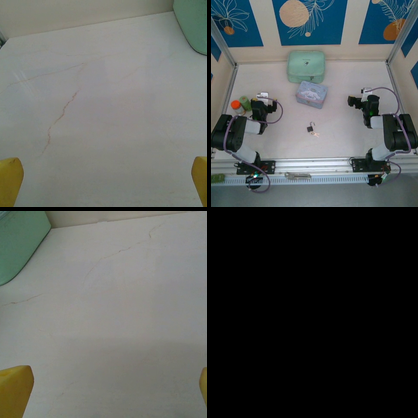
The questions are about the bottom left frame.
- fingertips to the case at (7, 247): 28 centimeters.
